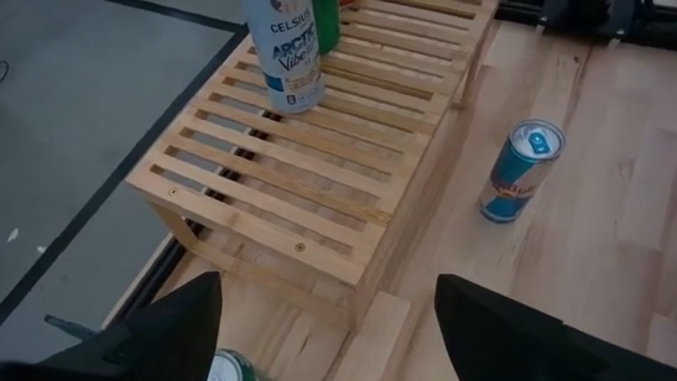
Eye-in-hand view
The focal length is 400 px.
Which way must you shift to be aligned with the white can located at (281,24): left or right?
Left

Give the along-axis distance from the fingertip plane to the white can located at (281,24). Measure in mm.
253 mm

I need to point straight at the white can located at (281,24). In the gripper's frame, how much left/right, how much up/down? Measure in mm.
Left 27 mm, then up 98 mm

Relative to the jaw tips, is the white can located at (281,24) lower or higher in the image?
Higher

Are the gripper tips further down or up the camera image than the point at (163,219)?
Down

